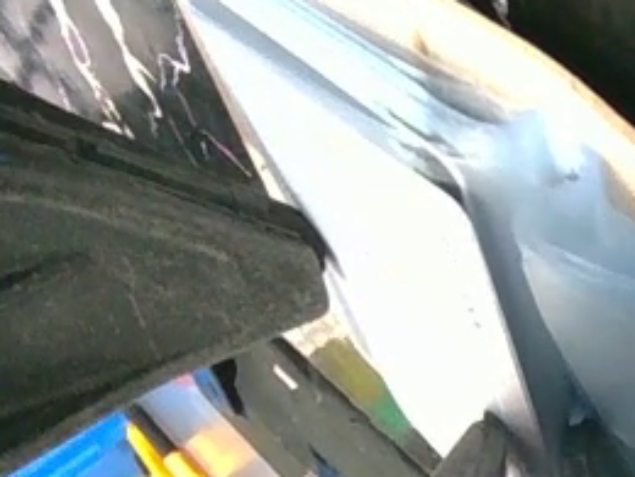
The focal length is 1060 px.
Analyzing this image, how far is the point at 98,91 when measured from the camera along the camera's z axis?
279 mm

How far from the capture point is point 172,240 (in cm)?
15.2

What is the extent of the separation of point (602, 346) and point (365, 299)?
0.060m

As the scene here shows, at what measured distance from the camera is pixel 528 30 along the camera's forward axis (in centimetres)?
10.5

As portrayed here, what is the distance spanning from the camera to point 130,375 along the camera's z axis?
16.2 cm

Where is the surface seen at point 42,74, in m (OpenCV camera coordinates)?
(-0.074, -0.045, 0.321)

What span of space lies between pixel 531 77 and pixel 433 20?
0.013 m

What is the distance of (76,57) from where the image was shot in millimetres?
277

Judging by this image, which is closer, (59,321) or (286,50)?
(286,50)

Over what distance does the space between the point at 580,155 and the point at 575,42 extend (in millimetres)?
11

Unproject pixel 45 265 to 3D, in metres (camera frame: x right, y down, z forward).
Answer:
(-0.035, 0.004, 0.150)

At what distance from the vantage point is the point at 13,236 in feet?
0.480

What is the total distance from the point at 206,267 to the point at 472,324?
42 mm

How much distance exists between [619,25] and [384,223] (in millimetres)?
53

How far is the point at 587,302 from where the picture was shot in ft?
0.361

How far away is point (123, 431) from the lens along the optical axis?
2.718ft

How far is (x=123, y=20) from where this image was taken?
22.3 centimetres

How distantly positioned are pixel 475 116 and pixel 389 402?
0.153 metres

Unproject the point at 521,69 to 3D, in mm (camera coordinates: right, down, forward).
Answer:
(19, -16, 99)
